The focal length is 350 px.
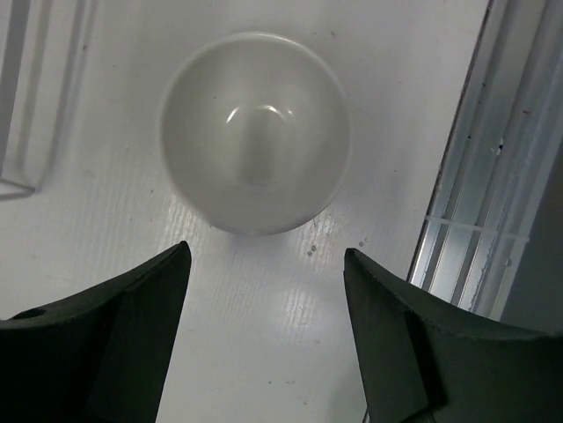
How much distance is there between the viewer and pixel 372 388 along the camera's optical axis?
104 mm

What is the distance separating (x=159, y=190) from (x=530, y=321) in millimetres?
335

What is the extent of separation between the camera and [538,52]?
0.879ft

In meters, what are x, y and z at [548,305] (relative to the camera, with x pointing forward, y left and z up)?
(0.300, -0.236, -0.081)

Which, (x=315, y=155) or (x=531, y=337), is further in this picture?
(x=315, y=155)

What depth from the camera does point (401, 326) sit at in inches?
3.07

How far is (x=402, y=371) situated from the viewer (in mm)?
77

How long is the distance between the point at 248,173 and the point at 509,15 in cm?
23.5

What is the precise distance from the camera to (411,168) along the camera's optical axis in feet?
0.901

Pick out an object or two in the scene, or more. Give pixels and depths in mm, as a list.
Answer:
- plain white bowl (255, 132): 261 mm

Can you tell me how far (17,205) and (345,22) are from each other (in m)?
0.281

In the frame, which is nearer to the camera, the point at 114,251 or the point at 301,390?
the point at 114,251

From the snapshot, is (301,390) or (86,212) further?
(301,390)

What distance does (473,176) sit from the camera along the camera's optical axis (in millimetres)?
279

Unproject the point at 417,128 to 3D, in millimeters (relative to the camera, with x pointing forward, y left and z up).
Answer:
(270, -108, 67)

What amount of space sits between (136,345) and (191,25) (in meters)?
0.231

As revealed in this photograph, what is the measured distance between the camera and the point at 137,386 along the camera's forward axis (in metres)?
0.097

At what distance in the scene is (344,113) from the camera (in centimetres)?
20.5
